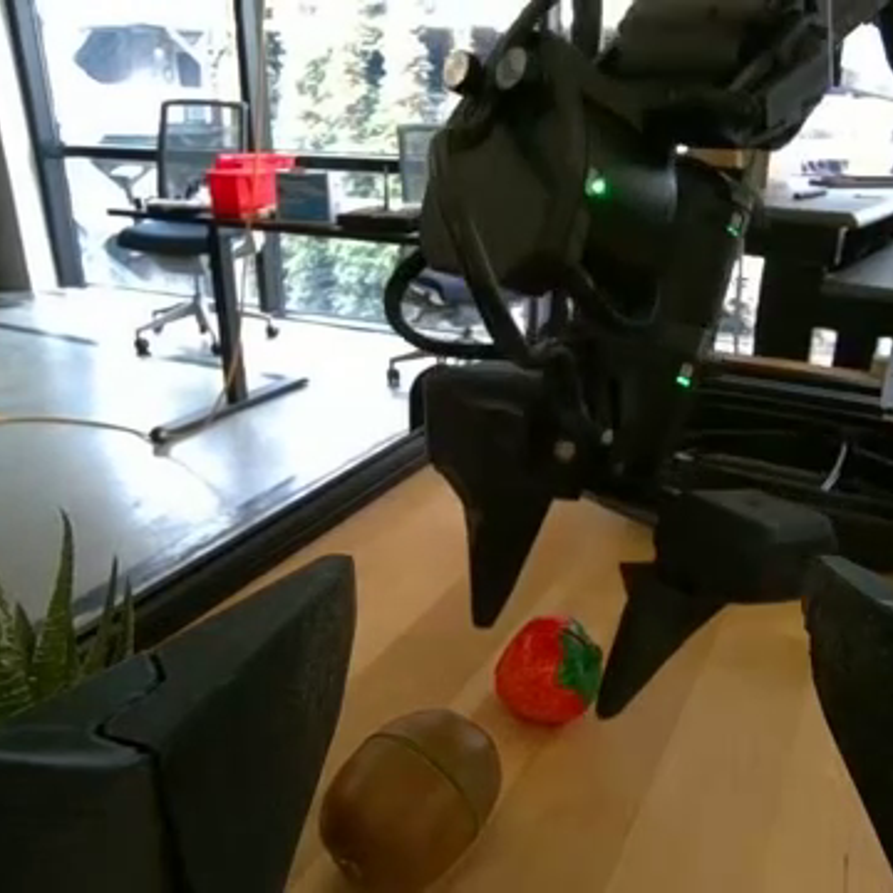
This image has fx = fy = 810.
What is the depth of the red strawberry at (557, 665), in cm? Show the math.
Real size ≈ 4.5 cm
Edges: (512, 711), (588, 635)
Size in pixels = √((588 - 512)² + (711 - 635)²) = 107 px
Distance = focal length × real size / size in pixels = 810 × 4.5 / 107 = 34.1 cm
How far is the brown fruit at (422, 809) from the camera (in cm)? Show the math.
Real size ≈ 4.8 cm
Edges: (354, 753), (467, 846)
Size in pixels = √((467 - 354)² + (846 - 753)²) = 146 px
Distance = focal length × real size / size in pixels = 810 × 4.8 / 146 = 26.6 cm
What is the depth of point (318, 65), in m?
3.300
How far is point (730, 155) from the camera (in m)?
0.281
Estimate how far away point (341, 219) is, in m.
2.205
